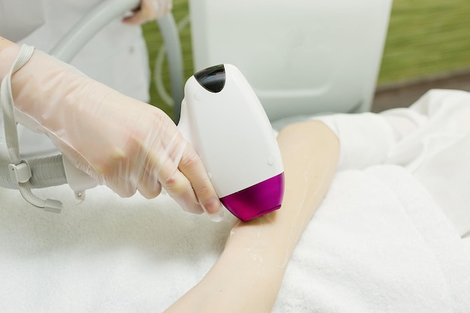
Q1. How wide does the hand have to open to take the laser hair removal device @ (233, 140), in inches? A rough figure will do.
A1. Roughly 3 inches.

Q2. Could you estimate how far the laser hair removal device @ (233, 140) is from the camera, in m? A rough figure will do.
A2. The depth is 0.64 metres.

